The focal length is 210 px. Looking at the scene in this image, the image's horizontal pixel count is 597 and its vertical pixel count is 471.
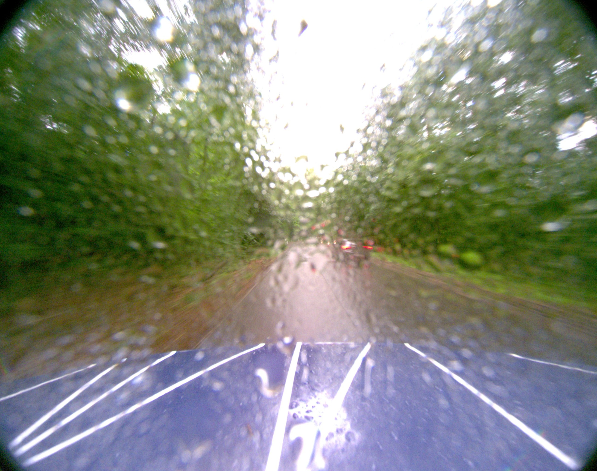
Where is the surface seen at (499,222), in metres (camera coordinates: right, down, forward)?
(6.87, -0.53, 7.20)

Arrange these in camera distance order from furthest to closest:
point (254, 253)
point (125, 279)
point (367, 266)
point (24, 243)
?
1. point (254, 253)
2. point (367, 266)
3. point (125, 279)
4. point (24, 243)

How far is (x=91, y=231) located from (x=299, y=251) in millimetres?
17597

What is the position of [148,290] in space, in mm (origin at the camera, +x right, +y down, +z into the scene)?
(-3985, 1390, 5528)

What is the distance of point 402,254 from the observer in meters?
18.8

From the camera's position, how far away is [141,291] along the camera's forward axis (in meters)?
5.71

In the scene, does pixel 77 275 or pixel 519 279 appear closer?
pixel 77 275

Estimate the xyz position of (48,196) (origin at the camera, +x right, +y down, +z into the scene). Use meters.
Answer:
(-5.88, -0.97, 4.92)

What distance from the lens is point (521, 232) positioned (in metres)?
7.99

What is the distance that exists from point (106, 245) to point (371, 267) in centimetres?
1053

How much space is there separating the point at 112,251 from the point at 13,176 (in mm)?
3319

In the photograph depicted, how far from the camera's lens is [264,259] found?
15.6m

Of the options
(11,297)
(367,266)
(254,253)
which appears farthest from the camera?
(254,253)

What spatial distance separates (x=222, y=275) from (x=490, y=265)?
1304 cm

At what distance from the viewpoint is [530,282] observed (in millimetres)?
7058

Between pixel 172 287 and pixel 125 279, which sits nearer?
pixel 125 279

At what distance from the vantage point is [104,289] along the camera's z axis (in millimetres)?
4651

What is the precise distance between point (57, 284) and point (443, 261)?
578 inches

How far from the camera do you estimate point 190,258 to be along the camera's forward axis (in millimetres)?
10423

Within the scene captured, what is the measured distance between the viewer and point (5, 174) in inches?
219

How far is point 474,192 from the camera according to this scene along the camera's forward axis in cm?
1001

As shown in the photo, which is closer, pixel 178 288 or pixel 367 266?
pixel 178 288

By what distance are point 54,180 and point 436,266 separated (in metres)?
16.4
